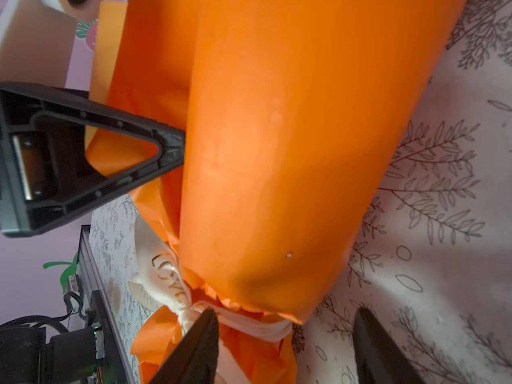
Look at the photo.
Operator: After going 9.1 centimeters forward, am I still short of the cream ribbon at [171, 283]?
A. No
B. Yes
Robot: A.
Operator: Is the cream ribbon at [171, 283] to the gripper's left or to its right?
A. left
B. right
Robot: A.
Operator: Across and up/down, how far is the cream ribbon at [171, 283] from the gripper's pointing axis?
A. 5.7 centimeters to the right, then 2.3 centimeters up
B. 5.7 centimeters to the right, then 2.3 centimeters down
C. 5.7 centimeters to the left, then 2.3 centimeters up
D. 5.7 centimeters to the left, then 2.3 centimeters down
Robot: D.
